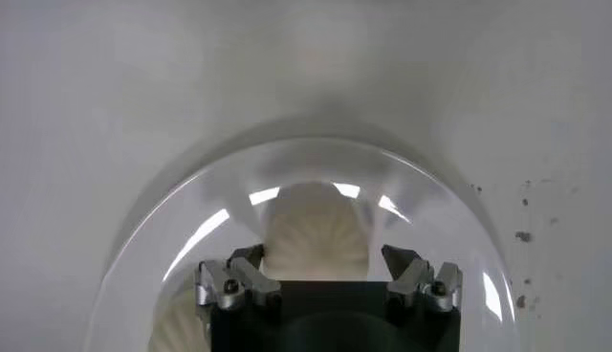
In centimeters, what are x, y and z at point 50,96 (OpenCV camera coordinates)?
(-19.2, -6.0, 23.0)

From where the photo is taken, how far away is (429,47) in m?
0.259

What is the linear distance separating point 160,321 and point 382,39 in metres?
0.269

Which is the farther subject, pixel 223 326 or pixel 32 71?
pixel 32 71

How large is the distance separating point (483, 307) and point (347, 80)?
0.698 feet

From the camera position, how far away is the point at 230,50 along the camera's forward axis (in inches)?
9.55

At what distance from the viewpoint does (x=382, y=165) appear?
0.235 m

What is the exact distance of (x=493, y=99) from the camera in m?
0.265

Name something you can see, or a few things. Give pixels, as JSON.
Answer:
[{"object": "pleated baozi", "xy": [316, 225]}]

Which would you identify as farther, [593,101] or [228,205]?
[593,101]

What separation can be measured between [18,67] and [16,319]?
0.602ft

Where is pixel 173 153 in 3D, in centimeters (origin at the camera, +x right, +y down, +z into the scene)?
(-10.4, -1.8, 23.9)

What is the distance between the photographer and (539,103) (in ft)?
0.882

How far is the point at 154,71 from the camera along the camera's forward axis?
0.237m

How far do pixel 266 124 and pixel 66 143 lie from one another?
14.9 centimetres

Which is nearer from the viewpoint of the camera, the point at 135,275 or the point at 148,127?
the point at 135,275

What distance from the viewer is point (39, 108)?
229 millimetres

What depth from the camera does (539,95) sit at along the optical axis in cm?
26.9
